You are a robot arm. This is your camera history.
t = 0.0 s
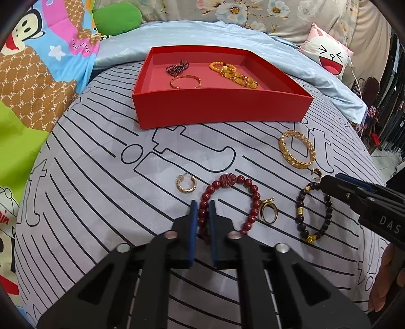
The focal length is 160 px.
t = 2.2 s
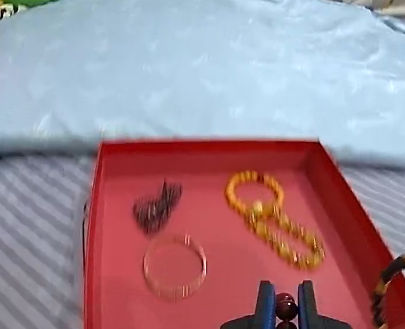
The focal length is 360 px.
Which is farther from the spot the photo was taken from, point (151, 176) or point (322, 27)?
Point (322, 27).
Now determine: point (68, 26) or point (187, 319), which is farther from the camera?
Point (68, 26).
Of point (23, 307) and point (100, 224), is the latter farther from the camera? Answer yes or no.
Yes.
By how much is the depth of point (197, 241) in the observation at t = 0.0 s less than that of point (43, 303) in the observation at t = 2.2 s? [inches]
5.9 inches.
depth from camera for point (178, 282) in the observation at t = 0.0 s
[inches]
3.6 inches.
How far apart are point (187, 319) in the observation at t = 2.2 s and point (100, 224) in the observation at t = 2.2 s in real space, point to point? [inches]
4.6 inches.
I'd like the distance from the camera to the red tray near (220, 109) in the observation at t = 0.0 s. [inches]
6.7 inches.
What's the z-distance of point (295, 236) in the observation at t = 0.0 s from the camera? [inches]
4.6 inches.
